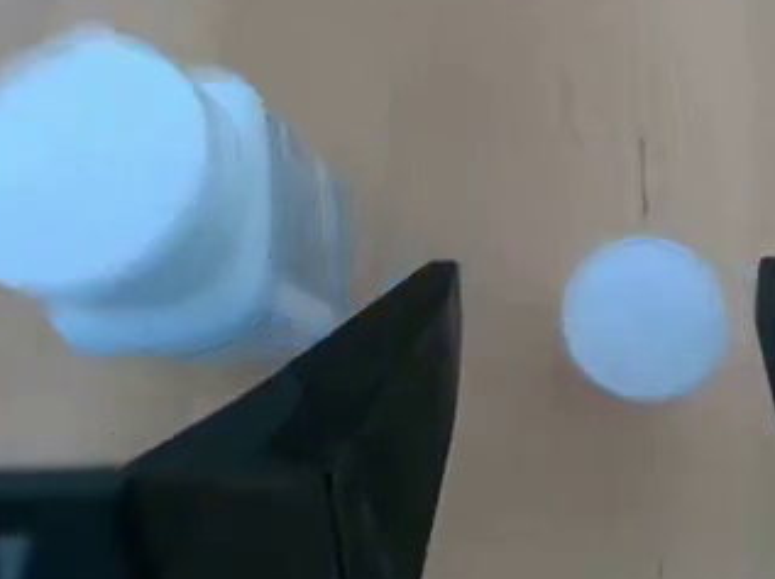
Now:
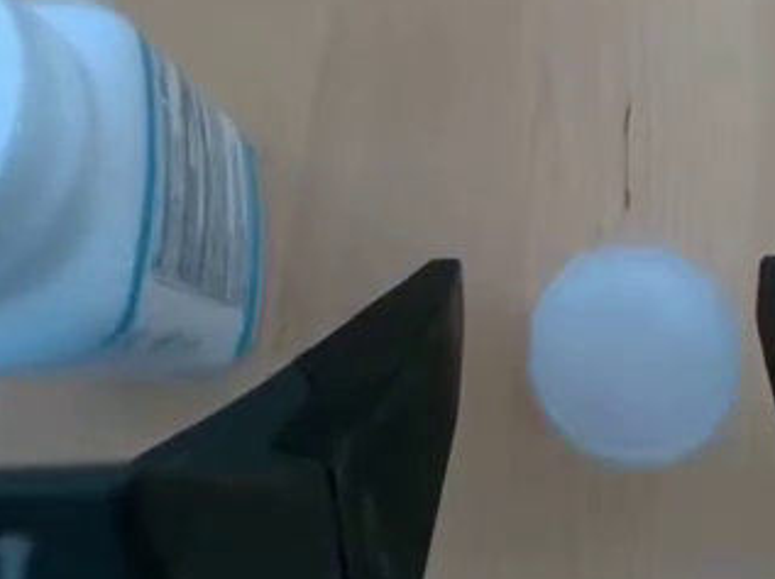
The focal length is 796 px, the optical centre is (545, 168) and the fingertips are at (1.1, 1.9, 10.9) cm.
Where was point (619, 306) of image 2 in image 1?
[635, 285]
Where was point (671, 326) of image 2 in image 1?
[674, 300]
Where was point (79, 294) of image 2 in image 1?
[234, 293]
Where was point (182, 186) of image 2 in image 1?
[294, 214]
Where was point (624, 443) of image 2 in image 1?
[637, 388]
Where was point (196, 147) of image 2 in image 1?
[302, 185]
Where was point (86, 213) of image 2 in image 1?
[242, 234]
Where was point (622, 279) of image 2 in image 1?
[636, 264]
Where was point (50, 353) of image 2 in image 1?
[214, 335]
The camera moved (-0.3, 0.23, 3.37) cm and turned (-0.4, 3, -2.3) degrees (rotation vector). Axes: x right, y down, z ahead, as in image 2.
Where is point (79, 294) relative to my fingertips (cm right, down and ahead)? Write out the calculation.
Same point in image 1: (234, 293)
Lens distortion: small
Without the rotation = (234, 293) rotated by (0.4, -3, 2.3) degrees = (180, 276)
Parallax in x = 180 - 79 = 101 px
Pixels from centre = 180 - 545 = -365 px
Depth = (focal length * move right - pixels from centre * move ahead) / parallax = (796 * (-0.3) - (-365) * 3.37) / 101 = (-238.8 - (-1230.05)) / 101 = 991.25 / 101 = 9.8 cm
Right of the camera = (x - centre x) * depth / focal length = (79 - 545) * 9.8 / 796 = -5.7 cm
Down from the camera = (y - centre y) * depth / focal length = (294 - 168) * 9.8 / 796 = 1.6 cm
From the fingertips = (right, down, depth) - fingertips = (-5.7, 1.6, 9.8) - (1.1, 1.9, 10.9) = (-6.8, -0.3, -1.1) cm
Between the fingers? no
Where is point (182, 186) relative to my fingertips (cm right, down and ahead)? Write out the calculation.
Same point in image 1: (294, 214)
Lens distortion: small
Without the rotation = (294, 214) rotated by (0.4, -3, 2.3) degrees = (246, 198)
Parallax in x = 246 - 182 = 64 px
Pixels from centre = 246 - 545 = -299 px
Depth = (focal length * move right - pixels from centre * move ahead) / parallax = (796 * (-0.3) - (-299) * 3.37) / 64 = (-238.8 - (-1007.63)) / 64 = 768.83 / 64 = 12.0 cm
Right of the camera = (x - centre x) * depth / focal length = (182 - 545) * 12.0 / 796 = -5.5 cm
Down from the camera = (y - centre y) * depth / focal length = (186 - 168) * 12.0 / 796 = 0.3 cm
From the fingertips = (right, down, depth) - fingertips = (-5.5, 0.3, 12.0) - (1.1, 1.9, 10.9) = (-6.6, -1.6, 1.1) cm
Between the fingers? no
